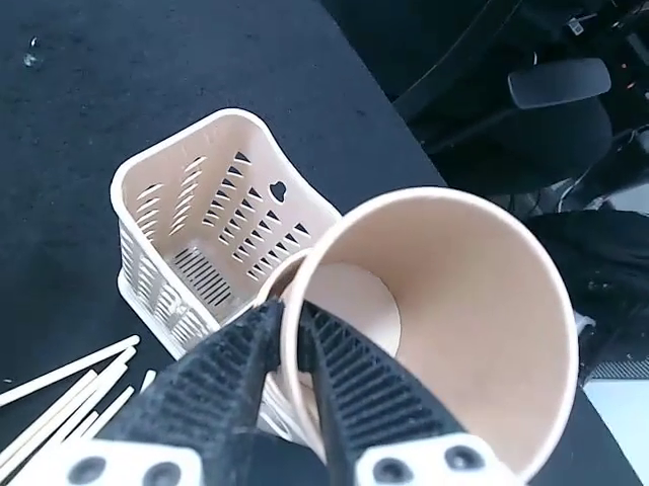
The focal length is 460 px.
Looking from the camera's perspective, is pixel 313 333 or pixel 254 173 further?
pixel 254 173

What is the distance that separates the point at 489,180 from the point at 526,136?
4.56 inches

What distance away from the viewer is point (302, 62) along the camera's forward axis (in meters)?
0.407

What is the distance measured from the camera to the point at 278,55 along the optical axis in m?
0.399

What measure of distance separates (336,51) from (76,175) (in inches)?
9.72

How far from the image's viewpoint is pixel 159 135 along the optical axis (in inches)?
13.48

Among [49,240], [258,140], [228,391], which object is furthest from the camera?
[49,240]

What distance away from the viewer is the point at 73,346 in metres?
0.289

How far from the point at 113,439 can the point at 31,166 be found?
288 millimetres

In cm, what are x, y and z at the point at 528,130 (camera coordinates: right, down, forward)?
(29.0, -14.7, 63.9)

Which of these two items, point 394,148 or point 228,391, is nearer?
point 228,391

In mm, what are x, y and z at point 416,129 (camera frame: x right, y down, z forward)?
(145, -160, 686)

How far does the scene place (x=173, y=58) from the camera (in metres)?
0.362

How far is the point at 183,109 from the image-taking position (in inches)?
13.92

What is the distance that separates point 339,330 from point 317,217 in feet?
0.400

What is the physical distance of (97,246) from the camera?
0.309m

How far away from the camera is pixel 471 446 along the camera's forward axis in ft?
0.256

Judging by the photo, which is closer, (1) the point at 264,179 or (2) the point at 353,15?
(1) the point at 264,179

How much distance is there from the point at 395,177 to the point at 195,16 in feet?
0.707

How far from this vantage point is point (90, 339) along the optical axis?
294mm

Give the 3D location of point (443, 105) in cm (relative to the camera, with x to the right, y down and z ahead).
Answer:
(17.2, -18.0, 63.8)

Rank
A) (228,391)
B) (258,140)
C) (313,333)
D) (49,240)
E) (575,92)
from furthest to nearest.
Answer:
(575,92) → (49,240) → (258,140) → (313,333) → (228,391)

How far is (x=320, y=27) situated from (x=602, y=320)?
2.270 ft
